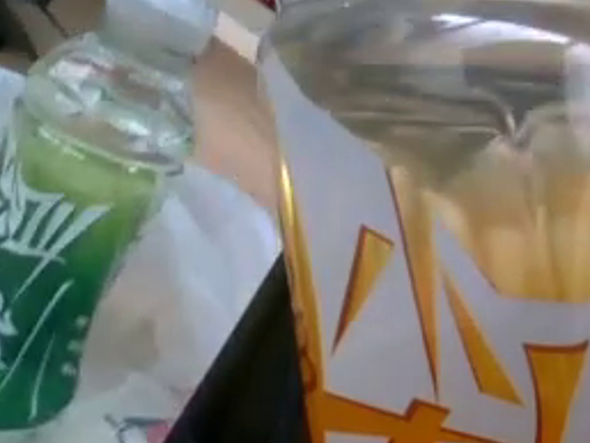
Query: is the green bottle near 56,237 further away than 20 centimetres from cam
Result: Yes
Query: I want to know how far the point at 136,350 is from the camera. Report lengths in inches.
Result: 18.3 inches
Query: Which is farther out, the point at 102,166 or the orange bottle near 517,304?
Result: The point at 102,166
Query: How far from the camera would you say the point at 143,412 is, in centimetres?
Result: 42.8 centimetres
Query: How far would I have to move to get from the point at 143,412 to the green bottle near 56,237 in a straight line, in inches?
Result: 5.7 inches
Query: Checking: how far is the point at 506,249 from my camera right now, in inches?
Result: 3.0 inches
